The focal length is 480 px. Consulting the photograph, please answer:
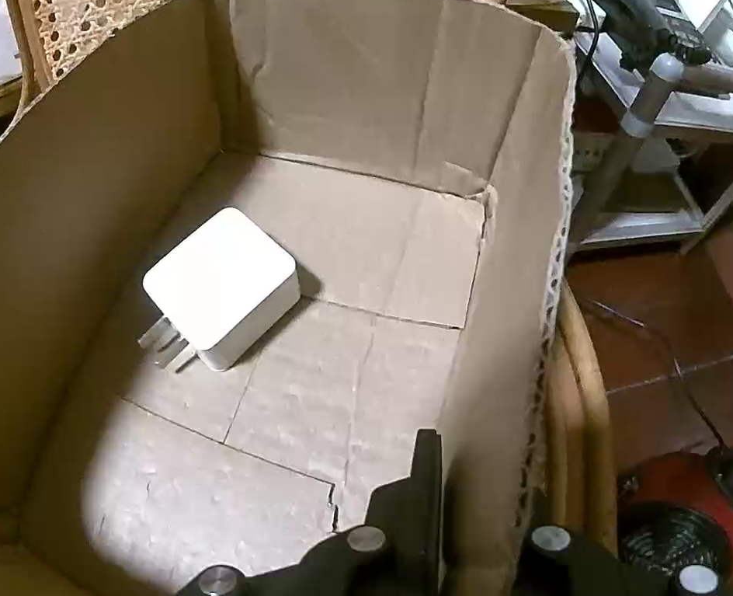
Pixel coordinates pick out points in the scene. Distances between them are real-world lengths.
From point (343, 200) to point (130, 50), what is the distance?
12.4 centimetres

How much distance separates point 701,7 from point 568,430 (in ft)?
2.554

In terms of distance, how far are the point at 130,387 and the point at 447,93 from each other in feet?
0.593

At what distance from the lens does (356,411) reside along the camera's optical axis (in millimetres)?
179

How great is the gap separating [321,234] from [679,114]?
49.2cm

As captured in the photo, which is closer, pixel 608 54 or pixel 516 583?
pixel 516 583

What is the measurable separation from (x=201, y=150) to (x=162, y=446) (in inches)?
5.66

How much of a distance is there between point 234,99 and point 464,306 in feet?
0.502

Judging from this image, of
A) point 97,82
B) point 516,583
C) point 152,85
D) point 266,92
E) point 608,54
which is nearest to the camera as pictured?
point 516,583

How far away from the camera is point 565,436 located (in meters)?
0.177

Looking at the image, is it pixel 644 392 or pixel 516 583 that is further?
pixel 644 392

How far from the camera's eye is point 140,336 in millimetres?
195

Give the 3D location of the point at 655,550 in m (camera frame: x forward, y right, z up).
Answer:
(0.383, 0.293, -0.267)

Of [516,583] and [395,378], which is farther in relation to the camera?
[395,378]

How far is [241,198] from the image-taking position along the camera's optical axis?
230 mm

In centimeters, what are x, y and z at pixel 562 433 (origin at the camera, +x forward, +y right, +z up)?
(17.8, 7.9, -5.6)

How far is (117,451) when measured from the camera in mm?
173

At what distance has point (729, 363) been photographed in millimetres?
669

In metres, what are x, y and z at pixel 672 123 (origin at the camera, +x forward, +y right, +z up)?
(0.447, 0.344, 0.211)

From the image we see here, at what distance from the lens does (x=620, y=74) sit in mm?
479

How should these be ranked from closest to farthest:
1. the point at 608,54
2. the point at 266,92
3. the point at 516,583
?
the point at 516,583 → the point at 266,92 → the point at 608,54

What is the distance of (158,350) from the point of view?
0.629 ft

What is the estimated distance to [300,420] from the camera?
178 mm
